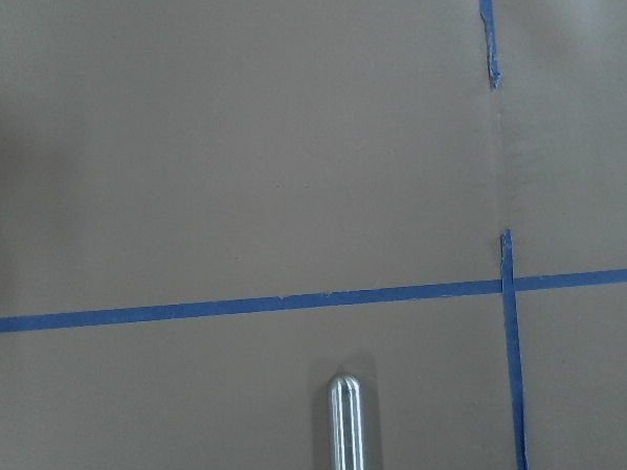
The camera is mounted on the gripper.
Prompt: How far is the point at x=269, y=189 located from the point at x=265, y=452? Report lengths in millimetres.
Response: 183 mm

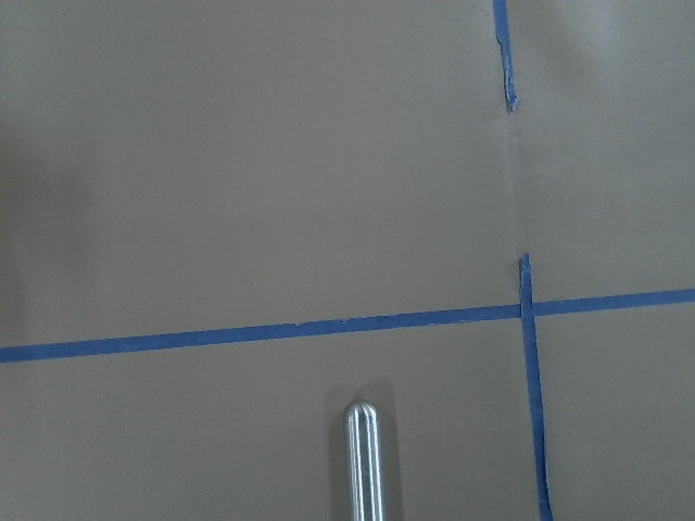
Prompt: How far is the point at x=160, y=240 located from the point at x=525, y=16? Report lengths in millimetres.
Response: 314 mm

